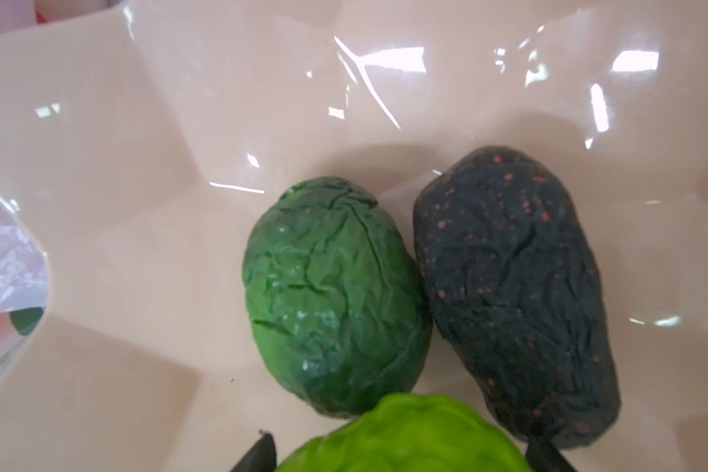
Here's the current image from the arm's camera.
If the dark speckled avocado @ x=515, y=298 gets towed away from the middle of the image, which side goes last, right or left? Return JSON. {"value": "left"}
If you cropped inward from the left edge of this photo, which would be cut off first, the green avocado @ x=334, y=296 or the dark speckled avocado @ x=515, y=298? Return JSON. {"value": "the green avocado"}
